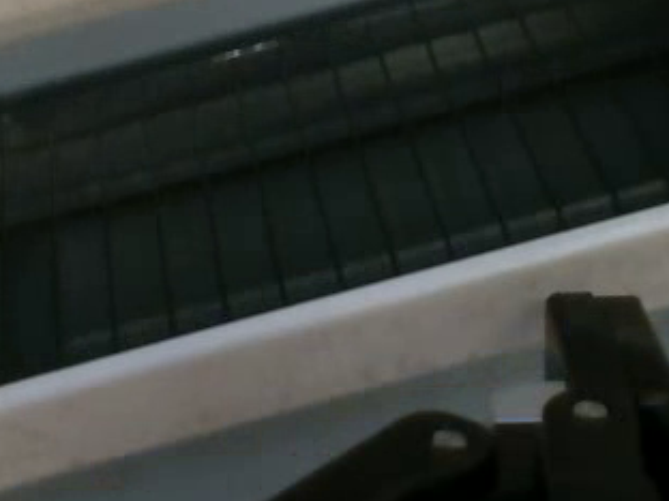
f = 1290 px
Input: Please verify whether the lens is less than 30 cm from pixel (x=372, y=125). Write 1 for yes and 0 for no.
Output: 0
Input: the depth at pixel (x=657, y=112)? Tell me briefly.
Output: From the lens, pixel (x=657, y=112) is about 56.0 cm away.
Input: what is distance of pixel (x=48, y=120) to the camera
Tell me briefly.
Output: The picture puts pixel (x=48, y=120) at a depth of 62.0 cm.
Input: Checking: how far is pixel (x=140, y=309) from my camera right now? Use a full sentence.
Output: The distance from the camera to pixel (x=140, y=309) comes out to 54.8 cm.
Input: Could you estimate how far pixel (x=569, y=155) is from the camera? Tell me briefly.
Output: The depth of pixel (x=569, y=155) is 55.5 cm.
Input: Guess how far pixel (x=301, y=245) is from the lens. Tell me briefly.
Output: Pixel (x=301, y=245) sits 55.5 cm from the camera.
